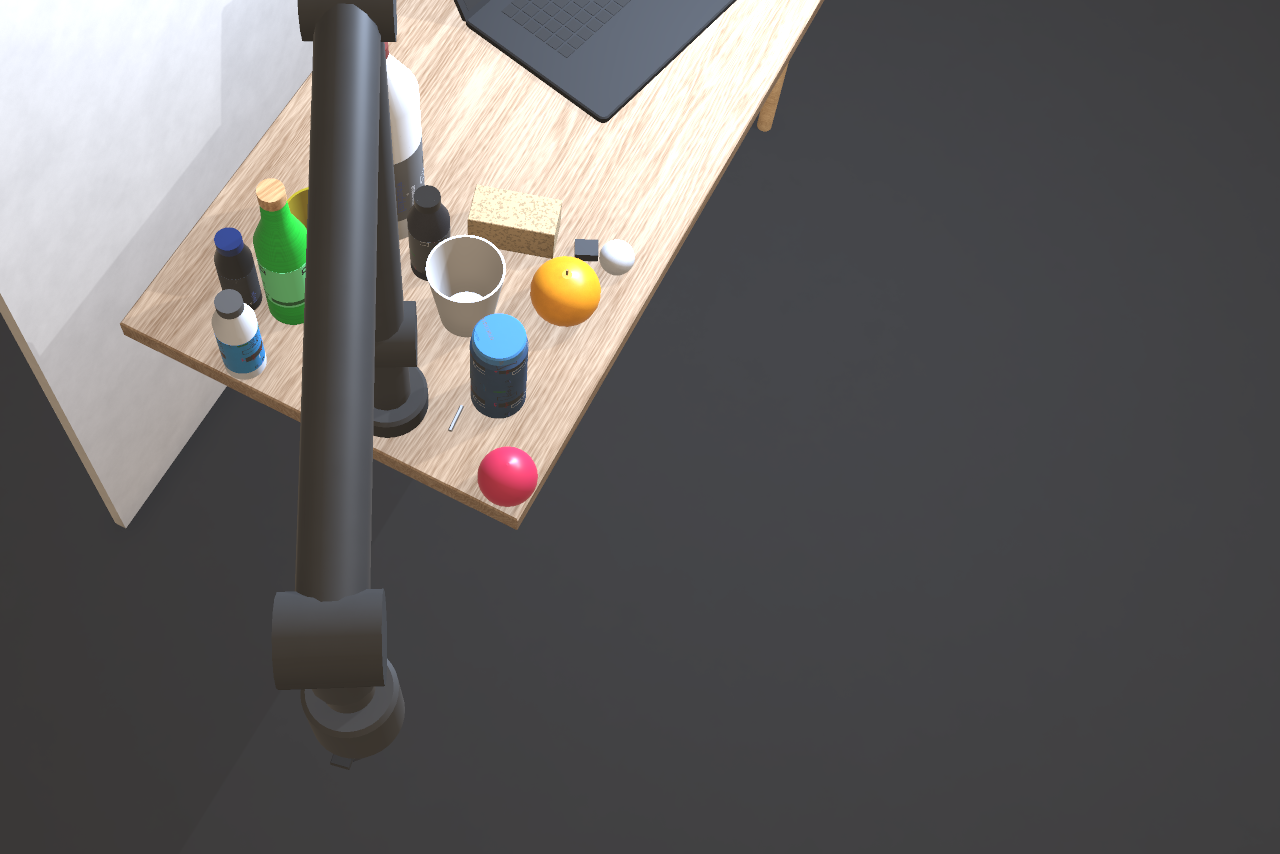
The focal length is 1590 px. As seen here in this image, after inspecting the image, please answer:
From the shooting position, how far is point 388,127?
55.38 inches

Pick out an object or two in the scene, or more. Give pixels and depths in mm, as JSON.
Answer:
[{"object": "block", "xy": [586, 249], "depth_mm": 1911}]

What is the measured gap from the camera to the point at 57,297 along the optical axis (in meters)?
2.032

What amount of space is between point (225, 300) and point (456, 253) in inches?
10.64

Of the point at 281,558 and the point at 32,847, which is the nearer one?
the point at 32,847

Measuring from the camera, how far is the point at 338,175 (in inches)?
47.87

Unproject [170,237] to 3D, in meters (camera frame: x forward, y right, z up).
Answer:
(2.251, -0.666, 0.269)

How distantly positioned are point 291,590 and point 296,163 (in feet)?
2.789

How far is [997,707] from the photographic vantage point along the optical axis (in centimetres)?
256.4

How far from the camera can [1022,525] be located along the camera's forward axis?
2.710 m

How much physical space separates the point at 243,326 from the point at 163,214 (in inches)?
22.16

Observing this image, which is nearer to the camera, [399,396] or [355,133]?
[355,133]

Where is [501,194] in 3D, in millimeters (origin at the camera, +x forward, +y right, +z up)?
(1887, -165, 276)

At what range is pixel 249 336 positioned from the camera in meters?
1.736

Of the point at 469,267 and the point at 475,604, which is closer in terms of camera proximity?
the point at 469,267

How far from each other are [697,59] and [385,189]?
0.732 meters

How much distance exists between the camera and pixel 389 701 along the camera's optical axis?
48.31 inches

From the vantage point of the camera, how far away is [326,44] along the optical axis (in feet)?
4.113
